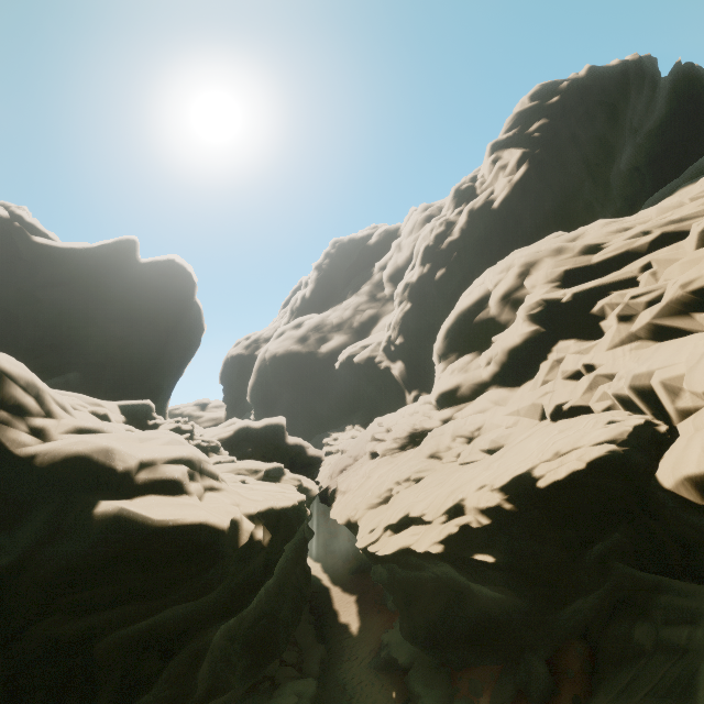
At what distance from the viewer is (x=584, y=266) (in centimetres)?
1970

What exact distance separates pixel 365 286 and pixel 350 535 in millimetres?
52982

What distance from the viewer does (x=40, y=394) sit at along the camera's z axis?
717cm

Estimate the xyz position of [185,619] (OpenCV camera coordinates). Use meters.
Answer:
(-3.69, 5.93, 7.80)

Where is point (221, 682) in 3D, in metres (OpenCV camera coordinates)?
(-4.45, 11.28, 12.02)

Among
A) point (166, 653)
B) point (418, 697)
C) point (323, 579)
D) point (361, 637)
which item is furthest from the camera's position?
point (323, 579)

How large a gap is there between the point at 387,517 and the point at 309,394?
54.8 m

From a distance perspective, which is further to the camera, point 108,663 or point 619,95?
point 619,95

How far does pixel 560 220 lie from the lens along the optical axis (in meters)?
38.4

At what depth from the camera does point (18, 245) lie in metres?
32.9

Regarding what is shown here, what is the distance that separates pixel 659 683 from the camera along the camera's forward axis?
1073 cm

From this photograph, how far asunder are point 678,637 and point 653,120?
58.9m

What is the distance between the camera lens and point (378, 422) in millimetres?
33719

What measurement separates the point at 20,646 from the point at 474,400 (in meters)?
23.7

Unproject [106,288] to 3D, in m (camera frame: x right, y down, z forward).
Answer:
(-25.32, -6.51, 36.25)

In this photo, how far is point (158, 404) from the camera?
136ft

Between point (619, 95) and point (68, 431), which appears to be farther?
point (619, 95)

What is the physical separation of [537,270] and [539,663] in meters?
20.0

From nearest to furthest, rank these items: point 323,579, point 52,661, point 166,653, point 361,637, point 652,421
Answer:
point 52,661
point 166,653
point 652,421
point 361,637
point 323,579

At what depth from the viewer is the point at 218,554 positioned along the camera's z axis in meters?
6.31

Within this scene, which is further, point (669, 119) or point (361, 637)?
point (669, 119)

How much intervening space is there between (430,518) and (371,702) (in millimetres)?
15642

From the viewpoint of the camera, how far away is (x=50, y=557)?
5.21 meters
